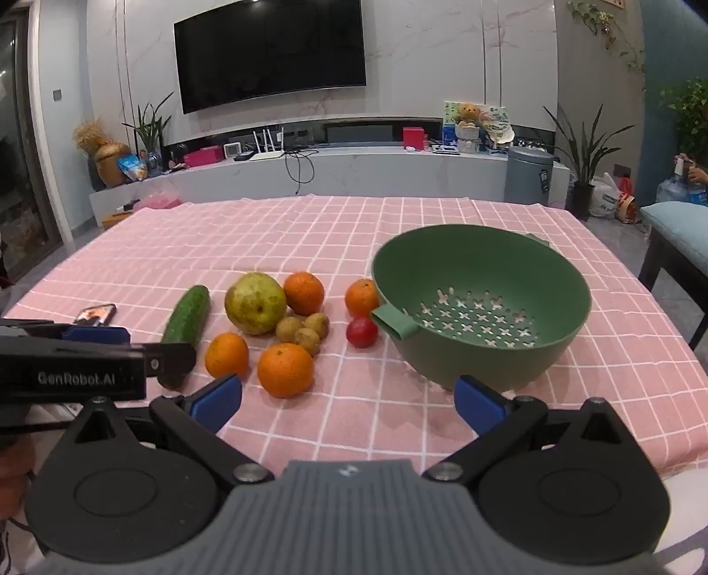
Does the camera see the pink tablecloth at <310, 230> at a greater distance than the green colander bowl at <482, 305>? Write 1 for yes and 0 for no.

1

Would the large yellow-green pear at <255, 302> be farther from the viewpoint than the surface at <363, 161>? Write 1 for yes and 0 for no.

0

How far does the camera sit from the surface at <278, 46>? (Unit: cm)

The surface at <278, 46> sits about 146.0 cm away.

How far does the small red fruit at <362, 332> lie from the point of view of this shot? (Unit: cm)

30.3 cm.

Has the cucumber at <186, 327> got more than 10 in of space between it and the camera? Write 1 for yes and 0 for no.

1

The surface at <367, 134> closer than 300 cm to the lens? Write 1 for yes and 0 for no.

1

